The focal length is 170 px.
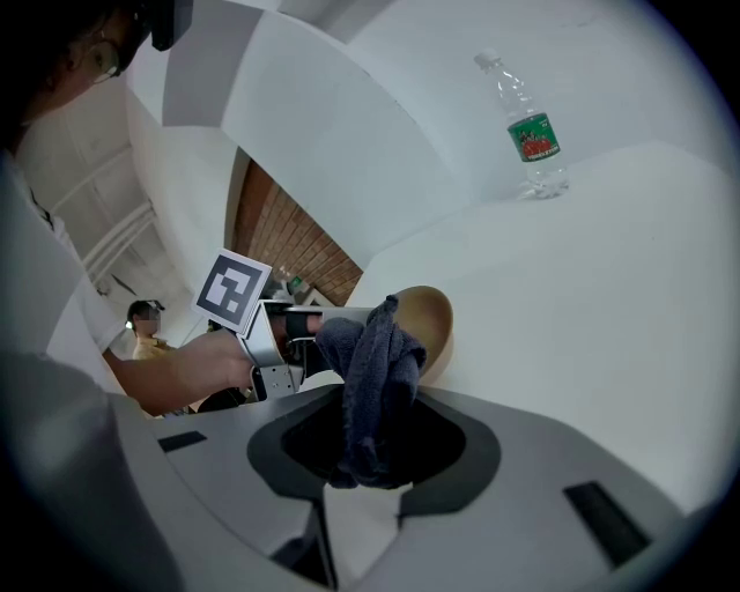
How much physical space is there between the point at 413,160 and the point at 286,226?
83.7cm

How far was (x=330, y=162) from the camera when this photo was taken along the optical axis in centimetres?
38.2

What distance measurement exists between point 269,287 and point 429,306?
15.9 cm

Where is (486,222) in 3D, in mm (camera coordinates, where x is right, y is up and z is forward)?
(198, 131, 263)

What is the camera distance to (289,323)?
0.15m

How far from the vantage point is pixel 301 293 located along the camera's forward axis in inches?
49.84

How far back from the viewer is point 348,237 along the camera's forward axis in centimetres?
55.7

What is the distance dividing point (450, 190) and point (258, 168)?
2.956 feet

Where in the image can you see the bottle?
(528, 126)

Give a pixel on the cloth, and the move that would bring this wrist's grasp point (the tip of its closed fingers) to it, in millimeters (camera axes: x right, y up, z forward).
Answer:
(374, 383), offset (7, 11, -26)

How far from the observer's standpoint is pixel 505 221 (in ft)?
0.75

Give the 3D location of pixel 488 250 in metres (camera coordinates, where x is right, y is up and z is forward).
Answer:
(0.165, 0.067, 0.220)

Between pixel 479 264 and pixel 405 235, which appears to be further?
pixel 405 235

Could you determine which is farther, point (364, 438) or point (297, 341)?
point (297, 341)

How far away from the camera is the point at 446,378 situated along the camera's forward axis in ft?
0.50

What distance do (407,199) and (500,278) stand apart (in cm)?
31.2

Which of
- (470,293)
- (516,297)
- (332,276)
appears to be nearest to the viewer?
(516,297)

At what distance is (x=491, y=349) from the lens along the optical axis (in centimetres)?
14.1

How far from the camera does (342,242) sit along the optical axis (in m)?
0.58
